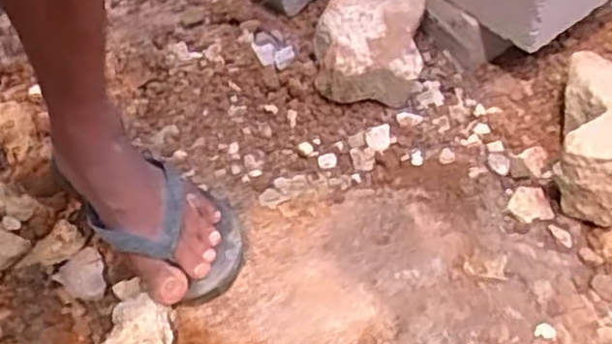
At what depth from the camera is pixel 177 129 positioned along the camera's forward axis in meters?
0.796

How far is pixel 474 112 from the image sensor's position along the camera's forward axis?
0.817m

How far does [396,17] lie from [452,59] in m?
0.106

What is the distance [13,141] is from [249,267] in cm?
35.4

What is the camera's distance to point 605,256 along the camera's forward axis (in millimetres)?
670

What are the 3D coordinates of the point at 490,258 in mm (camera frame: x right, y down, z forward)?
(165, 78, 654)

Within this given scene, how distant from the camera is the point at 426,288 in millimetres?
624

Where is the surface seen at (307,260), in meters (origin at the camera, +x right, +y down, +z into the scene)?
(-0.001, 0.081, 0.650)

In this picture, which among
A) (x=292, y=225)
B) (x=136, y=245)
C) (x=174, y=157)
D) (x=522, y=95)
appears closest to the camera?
(x=136, y=245)

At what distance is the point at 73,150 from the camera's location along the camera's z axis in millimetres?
638

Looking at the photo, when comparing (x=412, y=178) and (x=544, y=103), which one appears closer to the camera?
(x=412, y=178)

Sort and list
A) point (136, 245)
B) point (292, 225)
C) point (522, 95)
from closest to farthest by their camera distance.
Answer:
1. point (136, 245)
2. point (292, 225)
3. point (522, 95)

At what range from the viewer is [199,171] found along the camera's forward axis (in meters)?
0.751

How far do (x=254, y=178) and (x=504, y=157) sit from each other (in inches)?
10.51

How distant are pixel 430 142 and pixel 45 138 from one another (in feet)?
1.454

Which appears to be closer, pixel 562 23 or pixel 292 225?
pixel 292 225

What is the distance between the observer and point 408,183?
28.53 inches

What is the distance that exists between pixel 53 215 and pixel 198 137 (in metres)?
0.181

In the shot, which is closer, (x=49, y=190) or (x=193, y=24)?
(x=49, y=190)

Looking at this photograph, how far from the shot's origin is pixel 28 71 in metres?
0.860

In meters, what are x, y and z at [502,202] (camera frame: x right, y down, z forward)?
(0.192, 0.029, 0.715)

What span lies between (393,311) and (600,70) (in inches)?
13.62

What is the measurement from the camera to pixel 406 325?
0.593 meters
